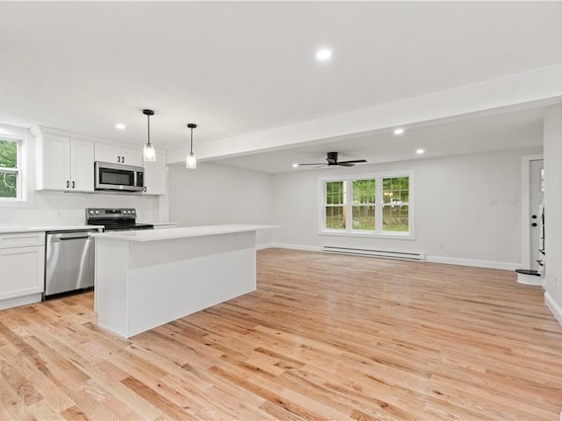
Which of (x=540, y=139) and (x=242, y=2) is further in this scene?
(x=540, y=139)

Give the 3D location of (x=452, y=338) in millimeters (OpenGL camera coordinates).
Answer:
(1529, -1147, -2806)

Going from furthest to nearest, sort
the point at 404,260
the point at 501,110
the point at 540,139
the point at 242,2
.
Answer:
1. the point at 404,260
2. the point at 540,139
3. the point at 501,110
4. the point at 242,2

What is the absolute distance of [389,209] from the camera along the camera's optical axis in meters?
7.55

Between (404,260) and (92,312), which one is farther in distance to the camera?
(404,260)

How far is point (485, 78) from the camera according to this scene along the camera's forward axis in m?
2.87

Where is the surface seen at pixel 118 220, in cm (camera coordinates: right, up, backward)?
(-286, -18, -522)

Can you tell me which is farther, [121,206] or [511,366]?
[121,206]

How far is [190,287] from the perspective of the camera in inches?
132

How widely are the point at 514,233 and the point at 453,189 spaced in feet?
4.37

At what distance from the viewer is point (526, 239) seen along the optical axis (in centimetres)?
579

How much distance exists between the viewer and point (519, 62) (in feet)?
8.50

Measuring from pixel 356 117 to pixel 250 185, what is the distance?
5.05 metres

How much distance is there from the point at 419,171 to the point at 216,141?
4.62 m

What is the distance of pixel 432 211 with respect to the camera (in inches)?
271

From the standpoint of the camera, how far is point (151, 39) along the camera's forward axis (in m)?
2.12

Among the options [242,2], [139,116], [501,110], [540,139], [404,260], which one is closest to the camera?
[242,2]

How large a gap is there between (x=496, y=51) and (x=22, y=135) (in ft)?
18.4

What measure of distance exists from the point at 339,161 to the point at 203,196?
319 centimetres

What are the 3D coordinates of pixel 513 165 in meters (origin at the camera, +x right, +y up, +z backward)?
(4.37, 0.85, -5.98)

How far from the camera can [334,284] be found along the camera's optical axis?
4.77 metres

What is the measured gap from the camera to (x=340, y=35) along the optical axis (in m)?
2.14

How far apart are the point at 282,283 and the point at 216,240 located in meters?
1.57
